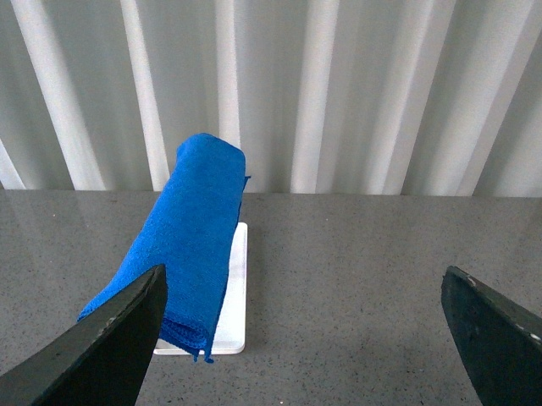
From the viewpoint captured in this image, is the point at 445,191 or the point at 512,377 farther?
the point at 445,191

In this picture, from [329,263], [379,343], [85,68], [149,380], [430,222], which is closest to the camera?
[149,380]

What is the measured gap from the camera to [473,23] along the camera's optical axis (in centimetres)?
55.6

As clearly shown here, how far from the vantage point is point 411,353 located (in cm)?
39.3

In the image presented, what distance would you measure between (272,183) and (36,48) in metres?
0.46

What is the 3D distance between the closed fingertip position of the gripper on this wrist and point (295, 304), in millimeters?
361

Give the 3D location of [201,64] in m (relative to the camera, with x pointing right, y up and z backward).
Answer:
(-0.117, 0.243, -0.570)

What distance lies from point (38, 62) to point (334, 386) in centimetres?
64.0

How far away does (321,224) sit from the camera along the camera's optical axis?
24.01 inches

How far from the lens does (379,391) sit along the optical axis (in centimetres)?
35.3

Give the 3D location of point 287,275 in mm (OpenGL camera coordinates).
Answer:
(24, -98, -492)

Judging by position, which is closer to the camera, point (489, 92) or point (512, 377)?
point (512, 377)

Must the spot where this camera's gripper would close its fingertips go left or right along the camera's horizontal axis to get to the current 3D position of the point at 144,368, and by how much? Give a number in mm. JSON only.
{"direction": "left", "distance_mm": 42}

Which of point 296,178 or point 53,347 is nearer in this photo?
point 53,347

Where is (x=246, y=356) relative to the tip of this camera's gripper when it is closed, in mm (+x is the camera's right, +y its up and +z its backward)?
(-37, -146, -277)

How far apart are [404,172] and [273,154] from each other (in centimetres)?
27.8

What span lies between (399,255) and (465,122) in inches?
11.88

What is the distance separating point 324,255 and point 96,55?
1.647ft

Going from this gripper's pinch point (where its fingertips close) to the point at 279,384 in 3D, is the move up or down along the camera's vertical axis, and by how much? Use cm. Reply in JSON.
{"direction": "down", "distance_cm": 16.4}

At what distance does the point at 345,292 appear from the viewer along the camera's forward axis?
0.47 metres

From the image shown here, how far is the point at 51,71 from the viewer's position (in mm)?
544

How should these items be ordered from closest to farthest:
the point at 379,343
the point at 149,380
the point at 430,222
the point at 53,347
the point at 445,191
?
the point at 53,347, the point at 149,380, the point at 379,343, the point at 430,222, the point at 445,191

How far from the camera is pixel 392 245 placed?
567 mm

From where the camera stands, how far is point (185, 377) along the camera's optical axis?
1.163ft

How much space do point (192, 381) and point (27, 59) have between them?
1.919ft

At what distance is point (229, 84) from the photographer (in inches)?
22.28

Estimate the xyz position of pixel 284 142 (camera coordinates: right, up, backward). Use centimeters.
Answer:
(2.7, 12.7, -65.7)
